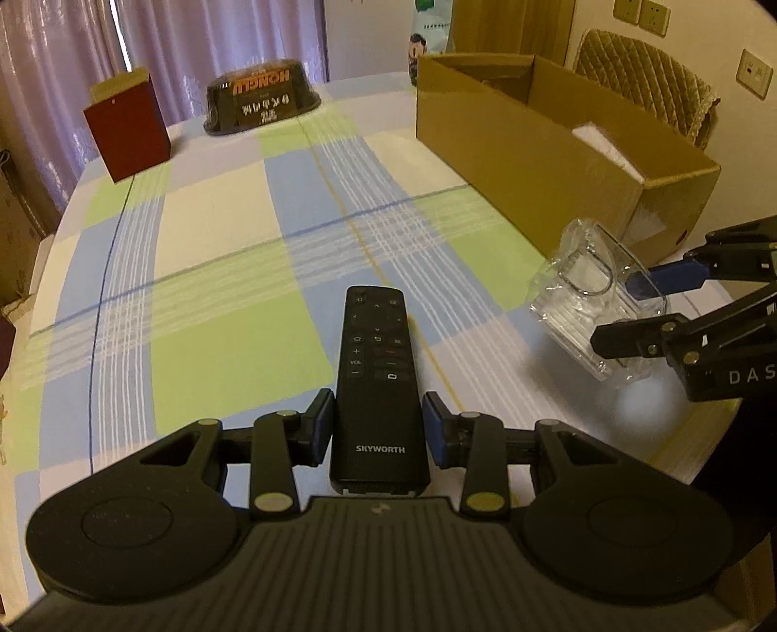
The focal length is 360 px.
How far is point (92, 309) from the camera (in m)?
0.296
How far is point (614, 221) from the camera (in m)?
0.227
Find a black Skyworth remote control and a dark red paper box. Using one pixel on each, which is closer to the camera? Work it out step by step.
Black Skyworth remote control: at (376, 374), depth ≈ 16.6 cm
Dark red paper box: at (126, 131), depth ≈ 39.4 cm
Compare the depths: 16.6 < 39.4
Closer to the camera: black Skyworth remote control
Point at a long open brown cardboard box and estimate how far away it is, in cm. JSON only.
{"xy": [543, 161], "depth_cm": 27.2}
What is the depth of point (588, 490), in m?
0.058
